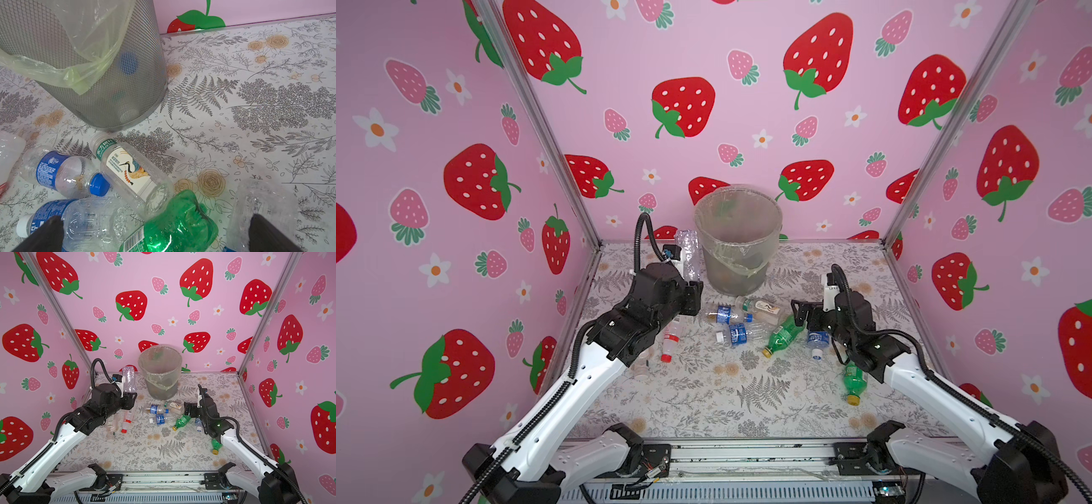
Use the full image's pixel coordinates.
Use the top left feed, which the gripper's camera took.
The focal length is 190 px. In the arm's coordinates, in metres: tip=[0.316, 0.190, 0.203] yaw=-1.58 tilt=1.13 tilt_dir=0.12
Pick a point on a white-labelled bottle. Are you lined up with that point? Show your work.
White-labelled bottle: at (128, 173)
Going straight down, the gripper lands at: (188, 249)
Offset right in the image ≈ -0.069 m
Offset up in the image ≈ 0.081 m
Image right, in the arm's axes = (cos(yaw), sin(yaw)) = (cos(-1.58), sin(-1.58)) = (-0.009, -1.000)
Image up, in the arm's axes = (-sin(yaw), cos(yaw)) = (1.000, -0.009)
Move = offset right × image right + offset up × image up = -0.069 × (-0.009, -1.000) + 0.081 × (1.000, -0.009) = (0.082, 0.068) m
Goal = tip + move = (0.316, 0.190) + (0.082, 0.068) = (0.398, 0.258) m
Length of the move = √(0.082² + 0.068²) = 0.107 m
Lined up (within 0.02 m)? 0.107 ≥ 0.02, so no
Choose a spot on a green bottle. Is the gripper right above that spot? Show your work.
Green bottle: at (167, 243)
Going straight down, the gripper lands at: (188, 249)
Offset right in the image ≈ -0.021 m
Offset up in the image ≈ 0.005 m
Image right, in the arm's axes = (cos(yaw), sin(yaw)) = (cos(-1.58), sin(-1.58)) = (-0.009, -1.000)
Image up, in the arm's axes = (-sin(yaw), cos(yaw)) = (1.000, -0.009)
Move = offset right × image right + offset up × image up = -0.021 × (-0.009, -1.000) + 0.005 × (1.000, -0.009) = (0.005, 0.021) m
Goal = tip + move = (0.316, 0.190) + (0.005, 0.021) = (0.321, 0.211) m
Length of the move = √(0.005² + 0.021²) = 0.022 m
Lined up (within 0.02 m)? 0.022 ≥ 0.02, so no
